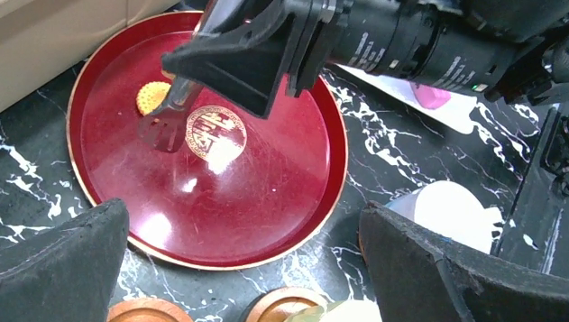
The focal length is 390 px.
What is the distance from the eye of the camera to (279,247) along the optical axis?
40.3 cm

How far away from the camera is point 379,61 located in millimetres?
237

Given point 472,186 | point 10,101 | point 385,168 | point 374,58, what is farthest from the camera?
point 472,186

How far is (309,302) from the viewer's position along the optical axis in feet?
1.292

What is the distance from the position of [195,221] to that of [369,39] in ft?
0.815

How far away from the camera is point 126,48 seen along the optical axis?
1.392 feet

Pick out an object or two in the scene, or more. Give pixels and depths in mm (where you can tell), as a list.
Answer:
- orange cake (151, 98)
- red tray (108, 143): 383 mm

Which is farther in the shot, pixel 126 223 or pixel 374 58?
pixel 374 58

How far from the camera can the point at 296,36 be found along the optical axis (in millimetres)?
191

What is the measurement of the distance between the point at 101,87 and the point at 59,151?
0.081 metres

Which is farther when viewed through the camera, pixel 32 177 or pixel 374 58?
pixel 32 177

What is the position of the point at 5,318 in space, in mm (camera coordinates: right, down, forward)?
(-54, 31, 71)

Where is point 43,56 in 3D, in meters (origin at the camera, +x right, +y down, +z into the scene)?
(-0.221, -0.096, 0.337)

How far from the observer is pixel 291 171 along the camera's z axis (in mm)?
448

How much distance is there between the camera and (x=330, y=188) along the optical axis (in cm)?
44.9

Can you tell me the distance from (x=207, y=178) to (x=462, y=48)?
0.879 feet

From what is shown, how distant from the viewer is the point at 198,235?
38.2 cm

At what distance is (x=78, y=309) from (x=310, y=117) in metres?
0.404
